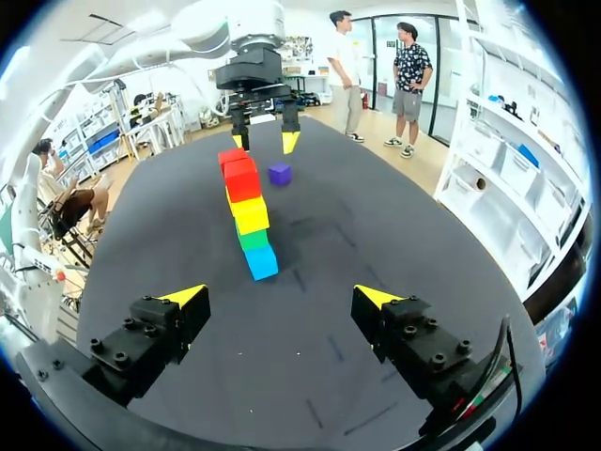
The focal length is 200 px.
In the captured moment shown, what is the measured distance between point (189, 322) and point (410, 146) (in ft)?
8.066

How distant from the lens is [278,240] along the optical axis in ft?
0.868

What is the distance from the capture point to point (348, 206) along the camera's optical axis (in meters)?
0.301

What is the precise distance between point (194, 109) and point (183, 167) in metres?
3.574

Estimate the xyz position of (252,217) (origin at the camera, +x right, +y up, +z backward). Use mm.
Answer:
(-34, 2, -185)

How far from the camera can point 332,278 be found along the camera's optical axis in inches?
8.50

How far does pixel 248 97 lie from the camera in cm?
27.6

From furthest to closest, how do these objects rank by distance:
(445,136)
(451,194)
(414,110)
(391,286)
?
(445,136), (414,110), (451,194), (391,286)

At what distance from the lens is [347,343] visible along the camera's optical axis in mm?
160

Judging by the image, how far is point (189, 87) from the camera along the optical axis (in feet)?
9.106

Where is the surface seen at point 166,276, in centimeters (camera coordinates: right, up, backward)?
(-16.9, -7.9, -23.1)

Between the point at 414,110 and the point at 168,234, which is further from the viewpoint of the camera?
the point at 414,110

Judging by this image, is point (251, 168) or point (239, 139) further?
point (239, 139)

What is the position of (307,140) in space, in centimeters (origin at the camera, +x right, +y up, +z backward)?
(5.2, 21.7, -51.1)

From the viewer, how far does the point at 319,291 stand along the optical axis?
0.206 metres

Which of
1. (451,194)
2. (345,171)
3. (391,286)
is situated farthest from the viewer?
(451,194)

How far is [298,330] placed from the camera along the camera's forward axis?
0.578 feet

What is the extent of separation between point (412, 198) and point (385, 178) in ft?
0.232

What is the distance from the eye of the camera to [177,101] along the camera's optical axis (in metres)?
2.672

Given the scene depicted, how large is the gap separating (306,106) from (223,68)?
4139mm

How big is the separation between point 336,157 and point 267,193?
189mm

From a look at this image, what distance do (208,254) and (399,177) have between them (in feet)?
1.223

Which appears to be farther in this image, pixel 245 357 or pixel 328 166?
pixel 328 166
